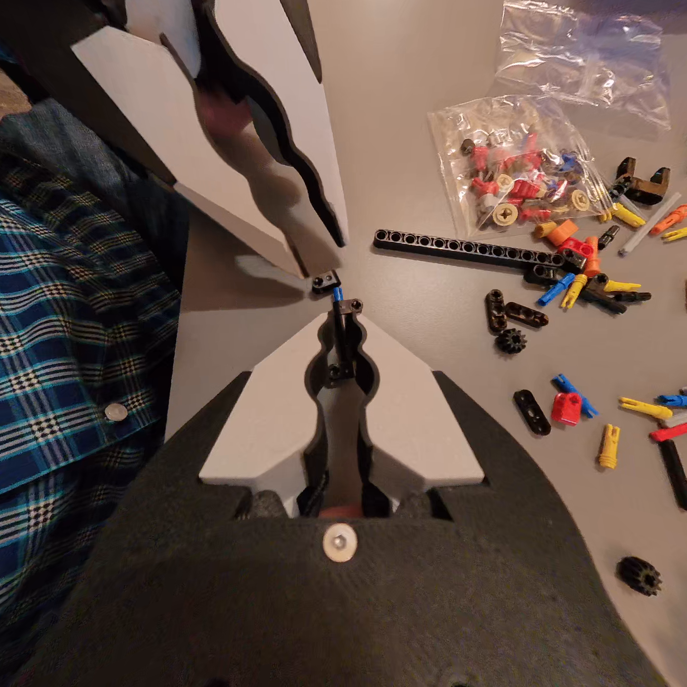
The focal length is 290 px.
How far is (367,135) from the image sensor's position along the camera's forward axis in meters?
0.184

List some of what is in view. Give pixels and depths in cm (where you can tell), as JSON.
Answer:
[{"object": "small black connector", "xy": [351, 305]}, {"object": "long black beam", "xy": [468, 249], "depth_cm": 16.2}, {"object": "thin black axle", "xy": [344, 342], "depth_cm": 14.8}]

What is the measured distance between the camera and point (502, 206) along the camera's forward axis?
166mm

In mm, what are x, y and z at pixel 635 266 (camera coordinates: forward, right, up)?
(165, 167, 44)

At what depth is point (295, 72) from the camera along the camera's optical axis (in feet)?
0.362

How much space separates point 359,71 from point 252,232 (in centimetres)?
16.2

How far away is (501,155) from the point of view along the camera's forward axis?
0.174m

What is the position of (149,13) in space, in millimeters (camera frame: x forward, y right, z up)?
(101, -68, 116)

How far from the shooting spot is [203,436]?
0.238 ft

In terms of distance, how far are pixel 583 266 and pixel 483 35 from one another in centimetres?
18.3

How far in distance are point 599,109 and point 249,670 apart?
1.004 ft

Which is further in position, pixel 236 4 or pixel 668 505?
pixel 668 505

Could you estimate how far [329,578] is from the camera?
4.5cm

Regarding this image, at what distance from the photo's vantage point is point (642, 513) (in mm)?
135

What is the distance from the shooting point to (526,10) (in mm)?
209

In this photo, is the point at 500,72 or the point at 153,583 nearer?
the point at 153,583

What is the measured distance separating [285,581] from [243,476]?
0.079 ft

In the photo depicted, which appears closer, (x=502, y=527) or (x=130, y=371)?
(x=502, y=527)
